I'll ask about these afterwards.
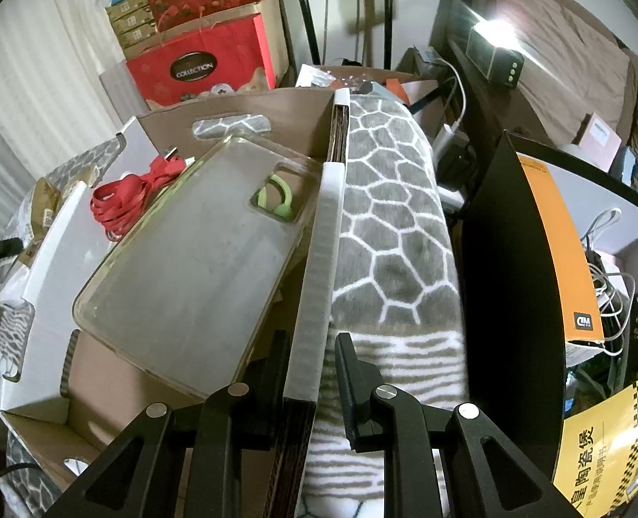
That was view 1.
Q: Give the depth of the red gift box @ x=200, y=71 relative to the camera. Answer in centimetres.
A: 46.1
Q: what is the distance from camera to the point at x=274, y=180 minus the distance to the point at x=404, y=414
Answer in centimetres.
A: 10.7
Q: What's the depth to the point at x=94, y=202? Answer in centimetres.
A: 13.8
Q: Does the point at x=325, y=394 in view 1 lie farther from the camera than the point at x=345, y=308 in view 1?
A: nope
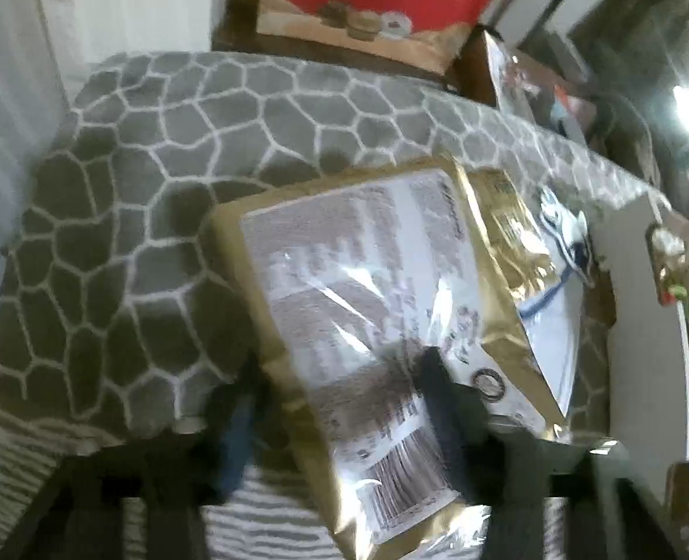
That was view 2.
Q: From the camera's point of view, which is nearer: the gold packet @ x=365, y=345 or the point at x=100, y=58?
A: gold packet @ x=365, y=345
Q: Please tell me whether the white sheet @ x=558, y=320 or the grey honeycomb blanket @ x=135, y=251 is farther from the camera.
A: white sheet
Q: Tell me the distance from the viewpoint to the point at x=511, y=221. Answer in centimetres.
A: 17.2
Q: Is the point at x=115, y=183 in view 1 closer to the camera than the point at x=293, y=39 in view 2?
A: yep
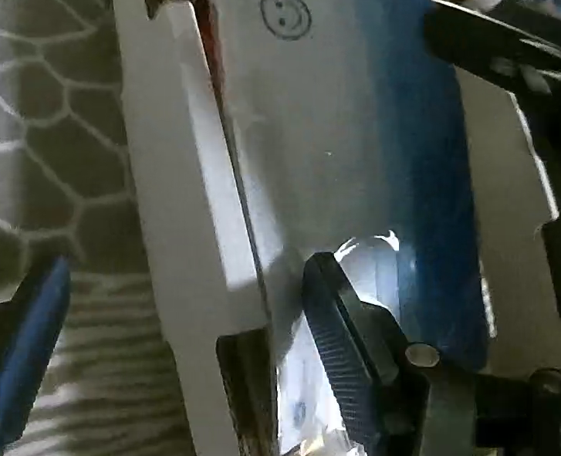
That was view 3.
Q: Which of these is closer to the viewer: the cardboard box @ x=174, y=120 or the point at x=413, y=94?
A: cardboard box @ x=174, y=120
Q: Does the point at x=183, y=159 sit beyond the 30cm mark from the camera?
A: nope
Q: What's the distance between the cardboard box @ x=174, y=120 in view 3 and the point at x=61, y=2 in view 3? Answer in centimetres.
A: 9.9
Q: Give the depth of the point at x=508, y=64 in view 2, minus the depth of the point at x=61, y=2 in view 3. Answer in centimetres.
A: 38.7
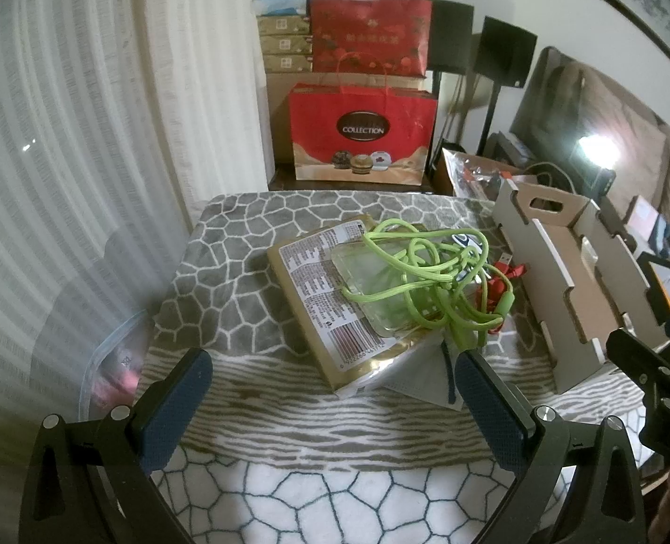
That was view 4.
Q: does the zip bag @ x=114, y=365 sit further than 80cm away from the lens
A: nope
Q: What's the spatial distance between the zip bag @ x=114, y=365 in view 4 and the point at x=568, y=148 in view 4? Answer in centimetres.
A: 121.7
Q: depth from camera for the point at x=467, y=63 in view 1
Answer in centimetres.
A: 38.2
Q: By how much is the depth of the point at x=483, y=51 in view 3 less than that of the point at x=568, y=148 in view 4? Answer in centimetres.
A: 44.7
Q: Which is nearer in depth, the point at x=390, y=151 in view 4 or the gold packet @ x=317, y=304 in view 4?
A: gold packet @ x=317, y=304 in view 4
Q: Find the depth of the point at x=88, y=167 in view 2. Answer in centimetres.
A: 15.1
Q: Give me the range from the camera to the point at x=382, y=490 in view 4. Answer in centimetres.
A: 15.9
